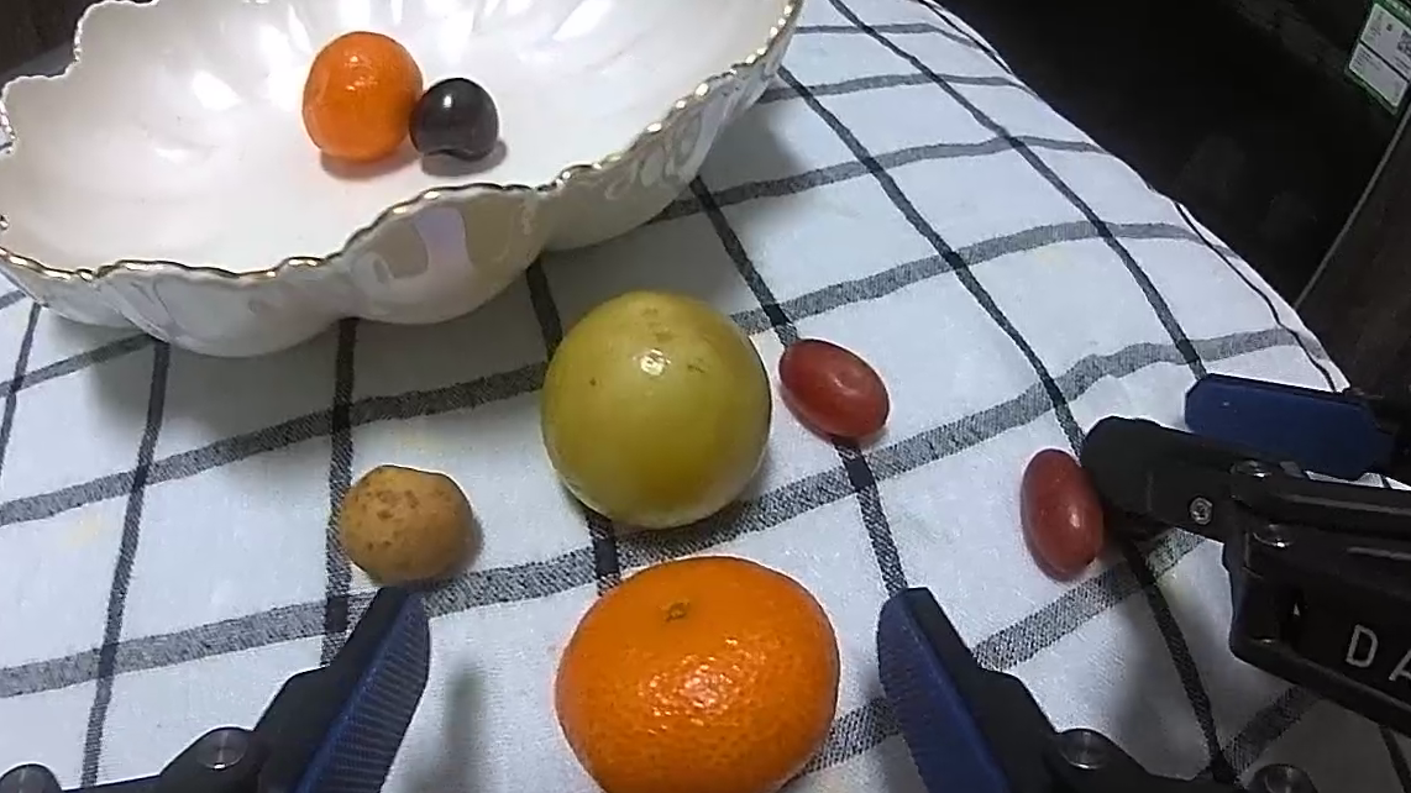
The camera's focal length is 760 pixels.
| camera-to-white scalloped bowl distance | 23.3 cm |
| less depth (the yellow-green round fruit at (657, 393) vs the dark cherry at (451, 120)) | the yellow-green round fruit |
| sensor-to-large orange at (698, 678) distance | 10.6 cm |
| the yellow-green round fruit at (657, 393) real width | 4.5 cm |
